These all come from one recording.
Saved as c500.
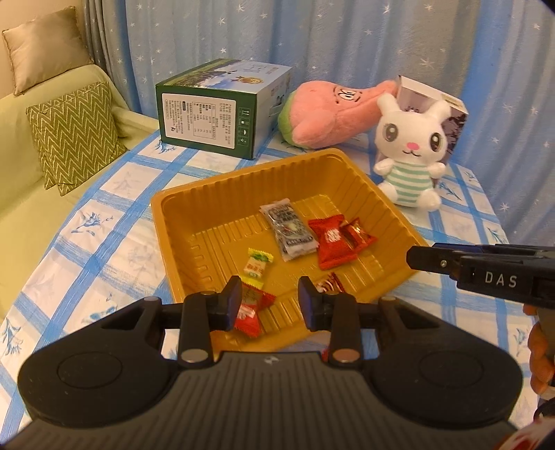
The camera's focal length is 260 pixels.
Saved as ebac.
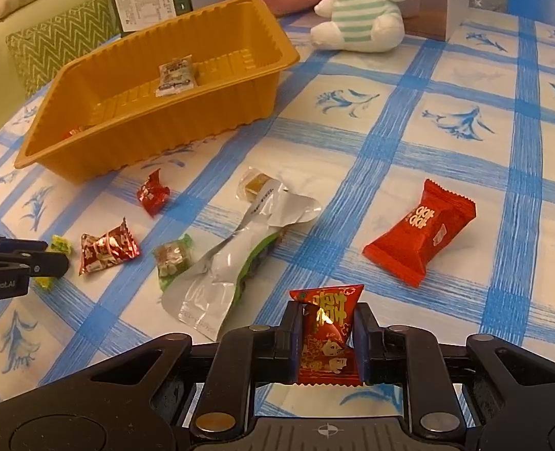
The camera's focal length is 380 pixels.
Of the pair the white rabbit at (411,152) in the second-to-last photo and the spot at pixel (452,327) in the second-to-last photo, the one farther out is the white rabbit at (411,152) in the second-to-last photo.
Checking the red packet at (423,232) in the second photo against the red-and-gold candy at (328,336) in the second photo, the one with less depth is the red-and-gold candy.
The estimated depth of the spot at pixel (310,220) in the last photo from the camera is 26.5 cm.
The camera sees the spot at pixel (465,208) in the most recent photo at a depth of 20.7 cm.
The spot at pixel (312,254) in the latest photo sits 24.6 cm from the camera.
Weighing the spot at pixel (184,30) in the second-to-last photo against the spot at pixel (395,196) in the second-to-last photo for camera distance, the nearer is the spot at pixel (395,196) in the second-to-last photo.
